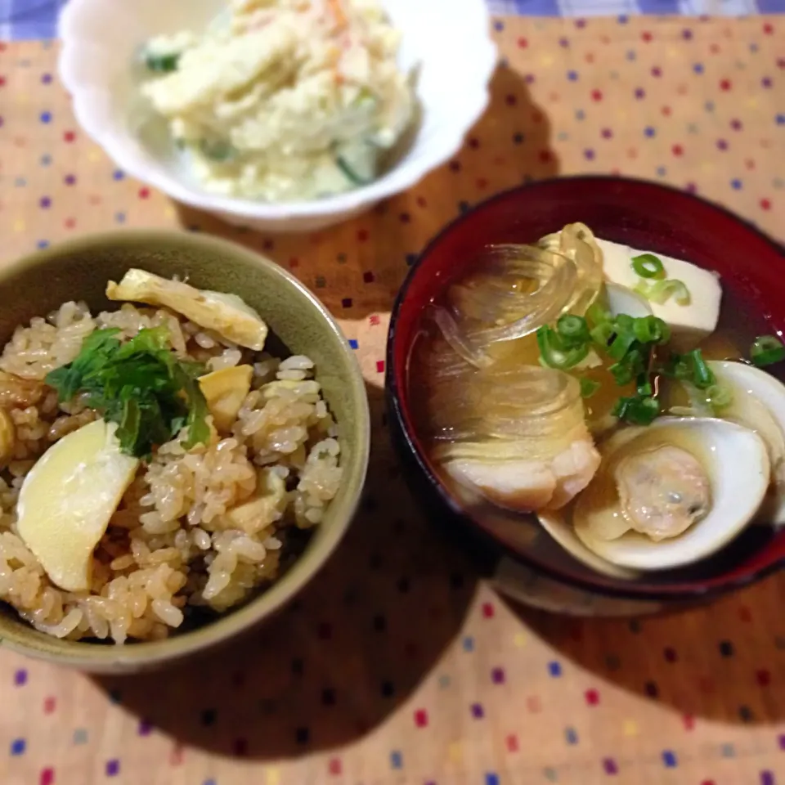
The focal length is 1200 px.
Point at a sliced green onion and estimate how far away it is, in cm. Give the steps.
Position in the image: (558, 350)
Edge pixels: (537, 338), (579, 361)
Apparent size = √((579 - 537)² + (361 - 338)²) = 48 px
Physical size ≈ 1.4 cm
Depth = focal length × physical size / apparent size = 1200 × 1.4 / 48 = 35.0 cm
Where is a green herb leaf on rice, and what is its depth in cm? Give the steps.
Position in the image: (137, 389)
Edge pixels: (77, 356), (209, 428)
Apparent size = √((209 - 77)² + (428 - 356)²) = 150 px
Physical size ≈ 4.2 cm
Depth = focal length × physical size / apparent size = 1200 × 4.2 / 150 = 33.6 cm
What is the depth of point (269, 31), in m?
0.430
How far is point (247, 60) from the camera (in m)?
0.423
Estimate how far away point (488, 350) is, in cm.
36.4
